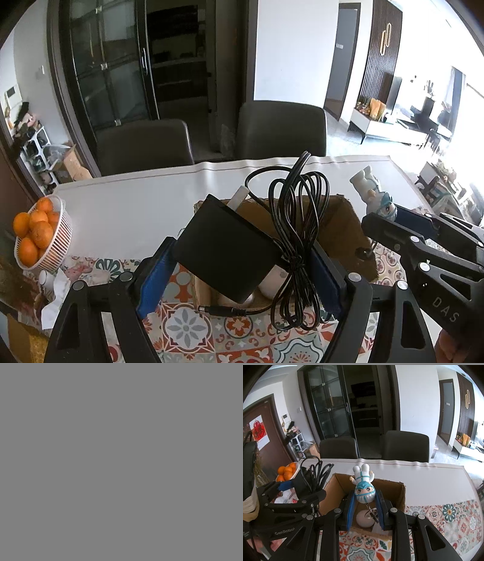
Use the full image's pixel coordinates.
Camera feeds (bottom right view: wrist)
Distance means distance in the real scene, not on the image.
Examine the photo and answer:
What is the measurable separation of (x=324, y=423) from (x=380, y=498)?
1764 millimetres

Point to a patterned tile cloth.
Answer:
(454,516)

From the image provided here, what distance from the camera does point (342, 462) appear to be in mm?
610

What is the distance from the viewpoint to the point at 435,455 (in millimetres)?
1645

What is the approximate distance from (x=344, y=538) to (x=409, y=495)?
320 mm

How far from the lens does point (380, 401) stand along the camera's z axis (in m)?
1.136

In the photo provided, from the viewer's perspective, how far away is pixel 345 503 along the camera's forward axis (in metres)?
0.093

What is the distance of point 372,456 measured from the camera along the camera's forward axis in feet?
5.943

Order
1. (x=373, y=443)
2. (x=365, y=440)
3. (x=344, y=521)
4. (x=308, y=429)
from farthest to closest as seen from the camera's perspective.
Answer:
1. (x=365, y=440)
2. (x=373, y=443)
3. (x=308, y=429)
4. (x=344, y=521)

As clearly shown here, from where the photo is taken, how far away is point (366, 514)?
298mm

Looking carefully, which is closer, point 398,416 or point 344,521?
point 344,521

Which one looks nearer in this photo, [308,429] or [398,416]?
[398,416]

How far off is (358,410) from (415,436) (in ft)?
9.041

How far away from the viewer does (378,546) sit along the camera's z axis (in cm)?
23.1

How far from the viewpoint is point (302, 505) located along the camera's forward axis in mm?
87

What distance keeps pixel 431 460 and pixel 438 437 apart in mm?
1674

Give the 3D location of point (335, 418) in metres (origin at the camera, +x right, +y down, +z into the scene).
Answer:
(-0.504, -0.846, 1.341)

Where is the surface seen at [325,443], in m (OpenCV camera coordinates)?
(-0.326, -0.206, 0.693)

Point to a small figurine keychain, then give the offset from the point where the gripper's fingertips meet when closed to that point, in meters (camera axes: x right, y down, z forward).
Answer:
(364, 485), offset (-0.002, -0.017, -0.022)
